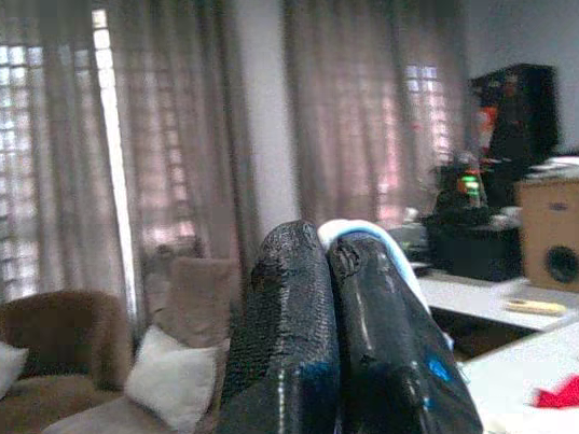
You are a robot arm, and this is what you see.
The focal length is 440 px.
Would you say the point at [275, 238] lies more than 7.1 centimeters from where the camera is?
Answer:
Yes.
